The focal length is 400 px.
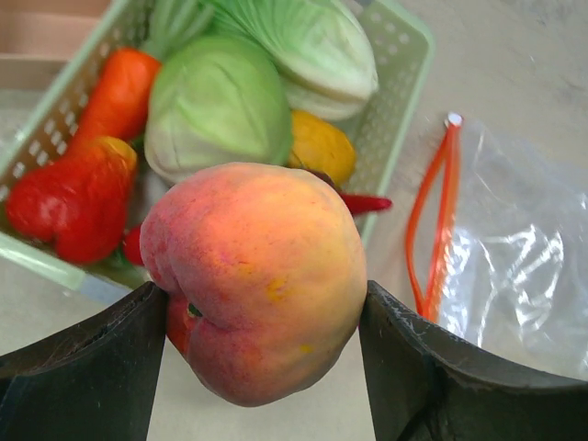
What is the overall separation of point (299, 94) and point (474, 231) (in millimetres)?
241

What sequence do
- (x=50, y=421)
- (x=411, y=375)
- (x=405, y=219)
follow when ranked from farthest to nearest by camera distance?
(x=405, y=219) > (x=411, y=375) > (x=50, y=421)

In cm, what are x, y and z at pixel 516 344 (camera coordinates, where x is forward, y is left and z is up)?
(41.0, -23.0, -12.9)

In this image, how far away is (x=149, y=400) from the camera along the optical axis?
4.74 inches

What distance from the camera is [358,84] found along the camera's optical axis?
307mm

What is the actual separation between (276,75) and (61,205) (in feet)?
0.45

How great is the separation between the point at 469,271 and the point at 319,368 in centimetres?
33.6

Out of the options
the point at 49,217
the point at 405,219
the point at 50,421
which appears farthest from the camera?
the point at 405,219

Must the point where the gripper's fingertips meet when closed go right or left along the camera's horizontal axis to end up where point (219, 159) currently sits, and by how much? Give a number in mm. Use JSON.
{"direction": "left", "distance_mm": 29}

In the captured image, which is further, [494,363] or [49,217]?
[49,217]

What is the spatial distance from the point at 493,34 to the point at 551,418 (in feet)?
1.80

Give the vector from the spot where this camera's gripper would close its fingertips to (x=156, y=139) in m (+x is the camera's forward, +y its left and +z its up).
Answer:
(0.063, 0.063, 0.069)

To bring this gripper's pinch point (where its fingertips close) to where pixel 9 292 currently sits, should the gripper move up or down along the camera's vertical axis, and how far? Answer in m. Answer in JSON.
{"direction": "down", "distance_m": 0.022}

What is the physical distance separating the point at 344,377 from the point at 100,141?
0.26 metres

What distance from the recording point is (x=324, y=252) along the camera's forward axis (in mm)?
109

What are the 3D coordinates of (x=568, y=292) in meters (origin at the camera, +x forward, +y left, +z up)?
(0.452, -0.312, -0.082)

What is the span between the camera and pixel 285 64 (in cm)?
27.8

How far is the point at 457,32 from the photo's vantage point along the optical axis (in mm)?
463

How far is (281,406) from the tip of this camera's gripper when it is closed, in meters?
0.20

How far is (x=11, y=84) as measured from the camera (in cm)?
27.1

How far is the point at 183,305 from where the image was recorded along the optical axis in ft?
0.41

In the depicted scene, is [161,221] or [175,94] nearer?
[161,221]

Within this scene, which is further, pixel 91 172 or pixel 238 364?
pixel 91 172

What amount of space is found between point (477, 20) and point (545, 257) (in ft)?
0.95

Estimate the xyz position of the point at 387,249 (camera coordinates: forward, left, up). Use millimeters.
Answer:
(372, -87, -27)

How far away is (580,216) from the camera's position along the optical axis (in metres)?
0.48

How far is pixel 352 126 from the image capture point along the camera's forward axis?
1.181 feet
